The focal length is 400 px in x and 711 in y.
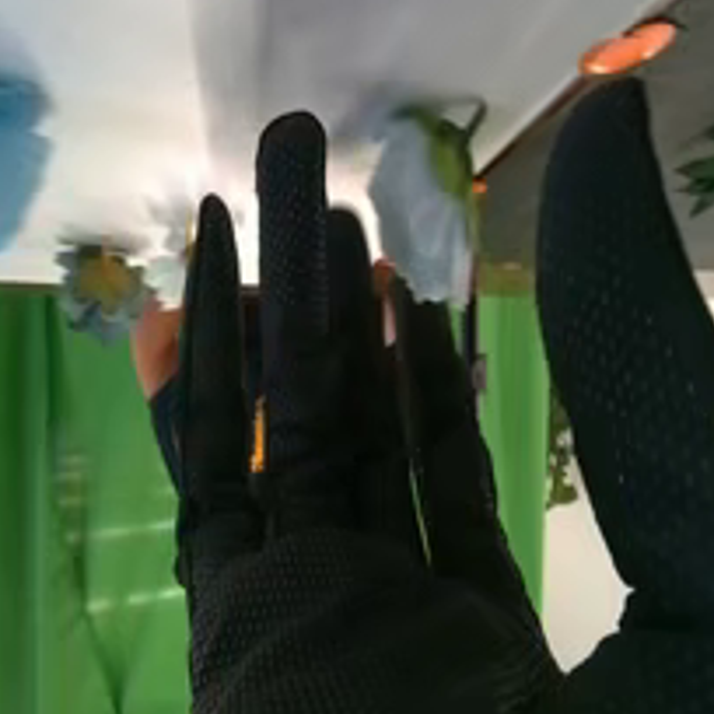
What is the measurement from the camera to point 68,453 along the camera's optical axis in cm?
111.6

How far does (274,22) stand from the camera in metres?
0.09

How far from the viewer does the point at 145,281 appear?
0.803ft

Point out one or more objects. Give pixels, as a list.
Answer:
- white flower (421,204)
- pale flower (169,260)

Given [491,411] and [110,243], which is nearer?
[110,243]

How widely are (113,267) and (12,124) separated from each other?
4.98 inches

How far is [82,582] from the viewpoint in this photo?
1132 mm

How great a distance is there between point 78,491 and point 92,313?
113.1 centimetres

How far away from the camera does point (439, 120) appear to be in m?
0.12

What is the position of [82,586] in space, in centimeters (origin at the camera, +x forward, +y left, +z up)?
(113.2, 79.4, -37.3)

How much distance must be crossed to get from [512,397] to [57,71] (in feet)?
5.05

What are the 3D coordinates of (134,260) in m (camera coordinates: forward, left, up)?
(0.242, 0.137, 0.033)

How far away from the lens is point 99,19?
8.9 centimetres

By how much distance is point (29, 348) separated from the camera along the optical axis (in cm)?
108.0

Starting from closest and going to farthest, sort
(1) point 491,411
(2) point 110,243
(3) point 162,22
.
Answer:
(3) point 162,22 → (2) point 110,243 → (1) point 491,411

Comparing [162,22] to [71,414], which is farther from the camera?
[71,414]

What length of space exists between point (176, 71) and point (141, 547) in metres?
1.26

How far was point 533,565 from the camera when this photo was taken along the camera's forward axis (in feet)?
5.01
